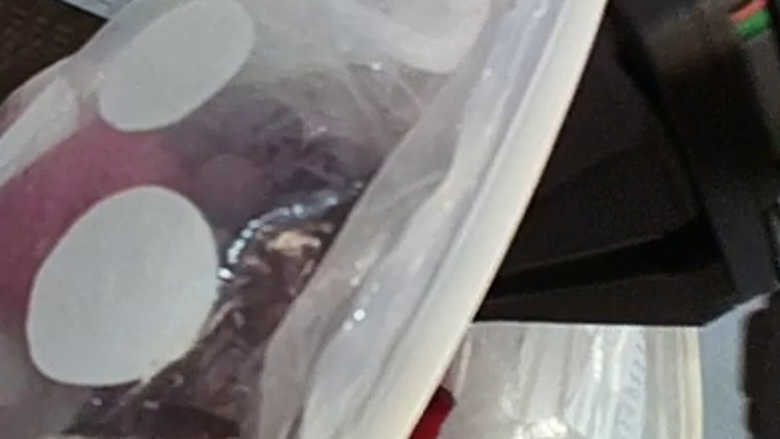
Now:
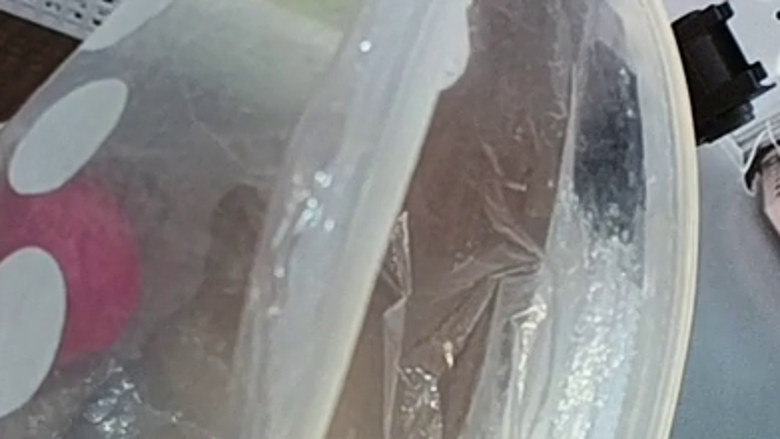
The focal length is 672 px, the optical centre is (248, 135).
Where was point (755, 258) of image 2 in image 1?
hidden
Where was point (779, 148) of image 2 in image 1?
out of view
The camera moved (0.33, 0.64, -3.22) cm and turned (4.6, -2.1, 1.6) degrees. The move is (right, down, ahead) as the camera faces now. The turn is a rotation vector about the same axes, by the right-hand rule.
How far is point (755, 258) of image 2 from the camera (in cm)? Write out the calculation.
Match in image 1: hidden, so can't triangulate
Depth by eye ≈ 55.4 cm
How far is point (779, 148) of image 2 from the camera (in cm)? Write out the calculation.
Match in image 1: out of view, so can't triangulate
Depth by eye ≈ 60.3 cm
